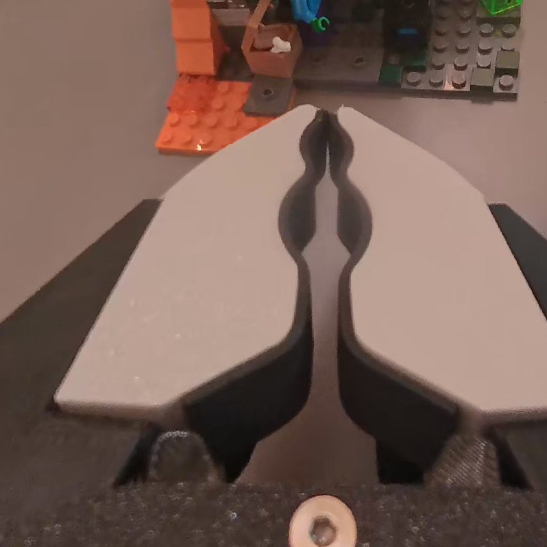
Input: Where along the depth axis is the spot at pixel (246, 44), counting from the camera? Give it in millimetres. Leave out the unit.
Output: 185
Input: What distance is there between the orange base plate near (202, 114) and the spot at pixel (188, 354)? Give it in millimetres. Leave out the unit.
Output: 152
Input: Give the range difference of the orange base plate near (202, 114) relative to the spot at pixel (204, 511). Give it in millimetres. Leave out the unit.
Output: 150
Input: checking depth order, the spot at pixel (188, 354) or the spot at pixel (70, 39) nearer the camera?
Output: spot at pixel (188, 354)
Input: If you measured straight from the spot at pixel (70, 39) to the spot at pixel (521, 88) with a ruler, what would you get? Give it in millimetres. Leave out the unit.
Output: 200
Input: Answer this for the image: the spot at pixel (410, 293) closer to the camera than the spot at pixel (521, 88)?
Output: yes
Input: What distance separates the spot at pixel (410, 293) from the spot at pixel (484, 308)? Give it in millimetres. Leave out the unit.
Output: 10
Input: Work out how far the spot at pixel (484, 308) is from the camera's viewpoint. Give it in millimetres. Leave out the unit.
Output: 76
